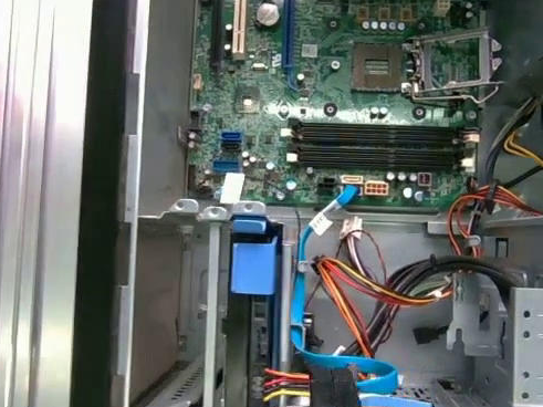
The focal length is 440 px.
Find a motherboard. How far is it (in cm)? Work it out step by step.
Position in the image: (344, 62)
Endpoints: (194, 67), (490, 80)
Size in the image = sqrt((490 - 194)**2 + (80 - 67)**2) = 296 px
True size ~ 24.2 cm
Distance from the camera = focal length * true size / size in the image = 440 * 24.2 / 296 = 36.0 cm
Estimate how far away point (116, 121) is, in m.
0.214
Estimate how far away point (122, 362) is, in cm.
21.4
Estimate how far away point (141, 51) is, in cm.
22.1
